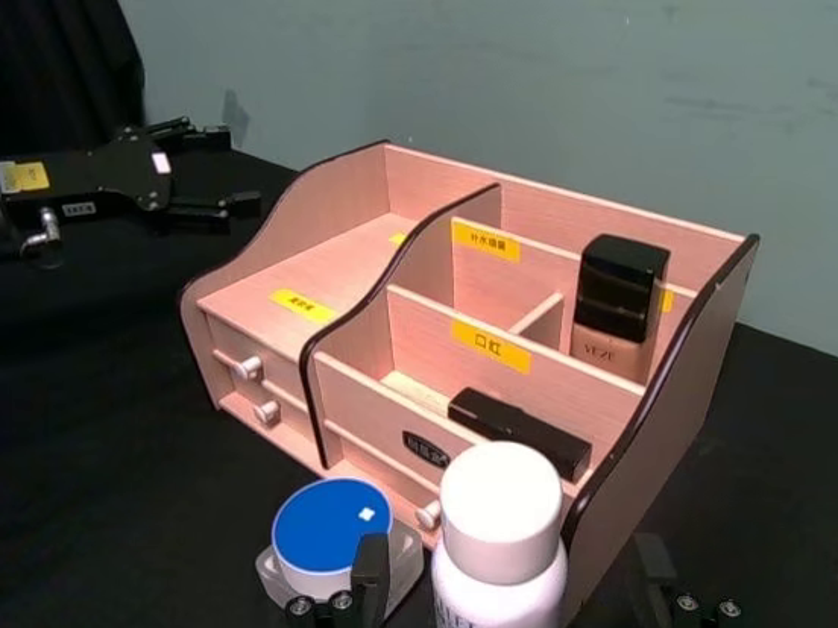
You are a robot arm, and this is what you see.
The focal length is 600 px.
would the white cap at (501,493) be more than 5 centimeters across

Nope.

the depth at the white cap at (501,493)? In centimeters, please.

From the lens, the white cap at (501,493) is about 16.8 centimeters away.

